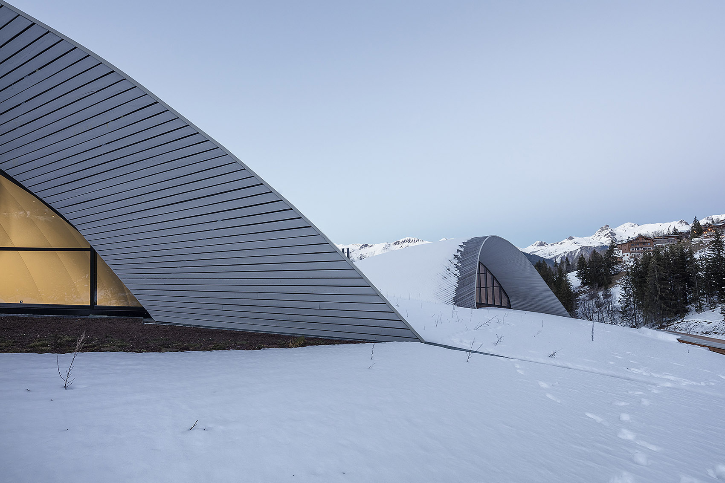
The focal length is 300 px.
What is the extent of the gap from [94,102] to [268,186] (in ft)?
9.56

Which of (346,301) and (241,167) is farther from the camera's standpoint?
(346,301)

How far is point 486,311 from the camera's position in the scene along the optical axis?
40.8 feet

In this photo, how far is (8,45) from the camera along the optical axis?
435cm

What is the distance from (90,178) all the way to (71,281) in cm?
397

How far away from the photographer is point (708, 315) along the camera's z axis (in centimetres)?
3294

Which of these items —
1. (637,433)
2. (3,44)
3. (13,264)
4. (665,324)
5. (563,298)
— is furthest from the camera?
(563,298)

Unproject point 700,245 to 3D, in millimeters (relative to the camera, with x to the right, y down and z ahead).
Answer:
(79240, 1000, 71000)

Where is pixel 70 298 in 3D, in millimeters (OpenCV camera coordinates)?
(-7527, 1460, 7797)

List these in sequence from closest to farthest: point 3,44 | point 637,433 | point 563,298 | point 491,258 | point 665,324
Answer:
point 637,433
point 3,44
point 491,258
point 665,324
point 563,298

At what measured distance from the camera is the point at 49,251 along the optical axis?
307 inches

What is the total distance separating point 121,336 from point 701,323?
43998 mm

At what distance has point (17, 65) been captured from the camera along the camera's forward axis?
4.55 metres

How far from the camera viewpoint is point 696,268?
3956cm

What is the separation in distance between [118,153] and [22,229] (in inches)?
207

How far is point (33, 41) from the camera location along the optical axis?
428 cm

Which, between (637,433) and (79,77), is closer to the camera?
(637,433)

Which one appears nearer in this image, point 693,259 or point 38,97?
point 38,97

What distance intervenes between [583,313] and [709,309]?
647 inches

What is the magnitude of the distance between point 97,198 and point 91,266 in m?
3.10

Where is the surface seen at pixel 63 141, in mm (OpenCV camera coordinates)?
(-5256, -1756, 5328)

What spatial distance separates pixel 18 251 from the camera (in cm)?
773

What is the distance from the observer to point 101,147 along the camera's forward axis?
518 cm
